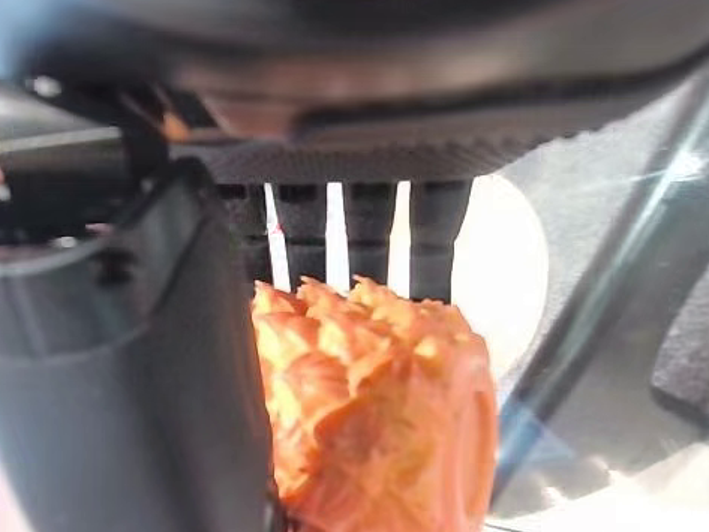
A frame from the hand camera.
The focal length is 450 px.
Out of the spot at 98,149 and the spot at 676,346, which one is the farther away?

The spot at 676,346

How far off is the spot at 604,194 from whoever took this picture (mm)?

301 mm

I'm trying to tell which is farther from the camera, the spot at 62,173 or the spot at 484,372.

The spot at 484,372

